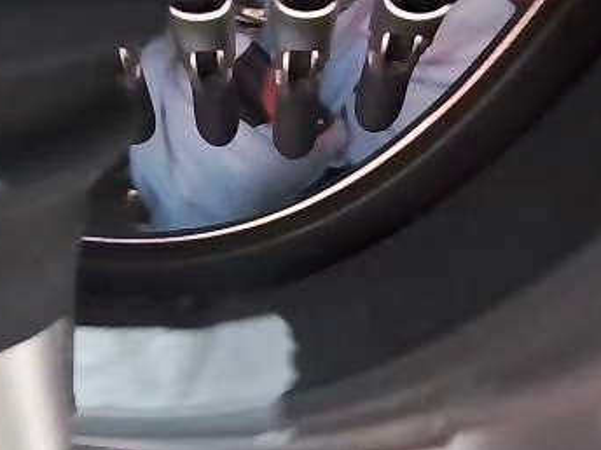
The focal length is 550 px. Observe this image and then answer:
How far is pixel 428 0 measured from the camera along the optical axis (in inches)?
5.16

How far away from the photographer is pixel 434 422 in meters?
0.17

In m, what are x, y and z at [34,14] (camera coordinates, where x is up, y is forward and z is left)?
(0.019, 0.050, 0.024)

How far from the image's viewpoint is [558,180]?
0.556 feet

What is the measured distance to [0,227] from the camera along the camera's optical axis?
0.187 ft

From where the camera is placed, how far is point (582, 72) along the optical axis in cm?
16.8

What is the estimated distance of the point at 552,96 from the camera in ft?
0.57

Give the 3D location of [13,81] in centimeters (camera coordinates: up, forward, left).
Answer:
(1.4, 5.1, 2.7)

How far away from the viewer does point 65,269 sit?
0.07m

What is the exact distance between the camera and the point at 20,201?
5.7cm

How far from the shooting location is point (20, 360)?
6.9cm
